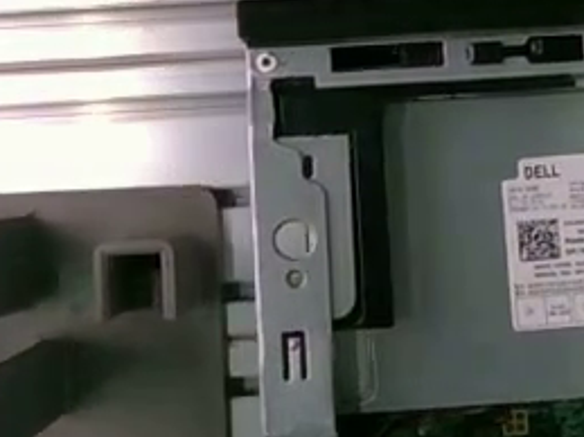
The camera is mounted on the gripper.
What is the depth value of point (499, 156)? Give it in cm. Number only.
21.6
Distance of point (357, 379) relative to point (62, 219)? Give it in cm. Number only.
20.2
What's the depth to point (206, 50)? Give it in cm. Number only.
38.1
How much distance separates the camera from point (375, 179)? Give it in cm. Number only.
20.8
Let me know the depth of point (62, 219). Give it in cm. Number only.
38.6
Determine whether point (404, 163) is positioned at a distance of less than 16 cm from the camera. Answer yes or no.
no
